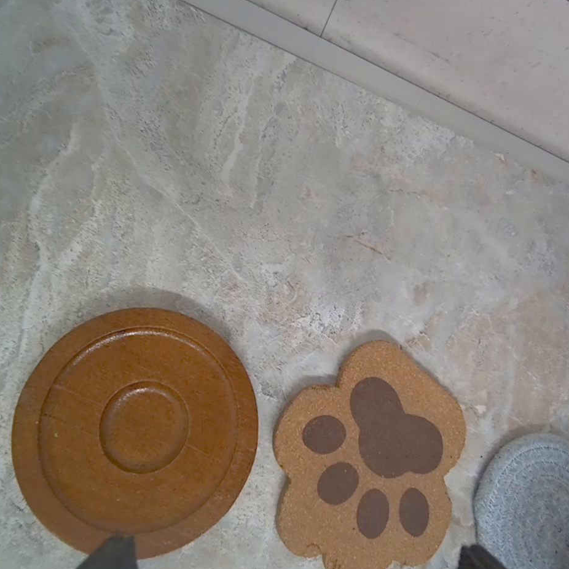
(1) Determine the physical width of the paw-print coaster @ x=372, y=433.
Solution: 11.8 cm.
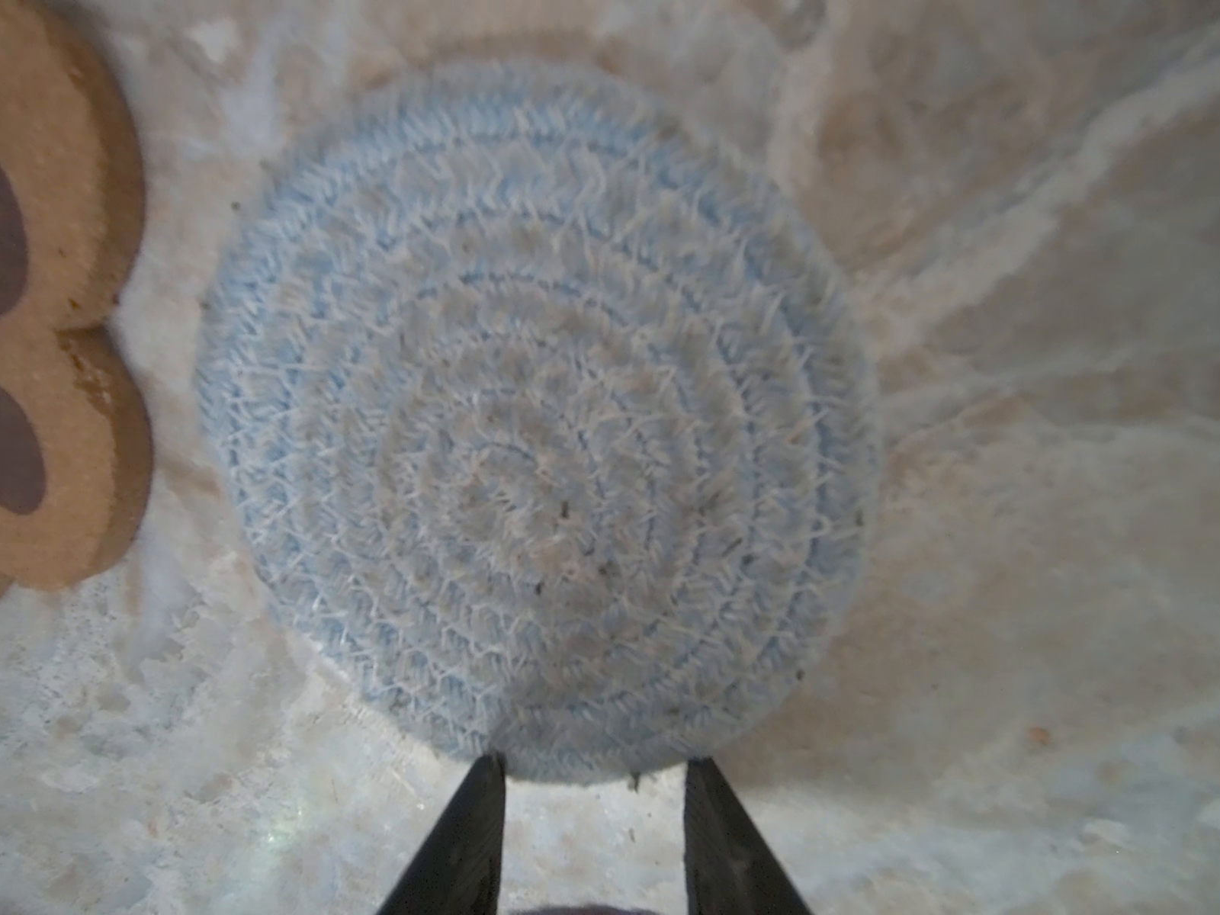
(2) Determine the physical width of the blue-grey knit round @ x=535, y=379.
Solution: 11.5 cm.
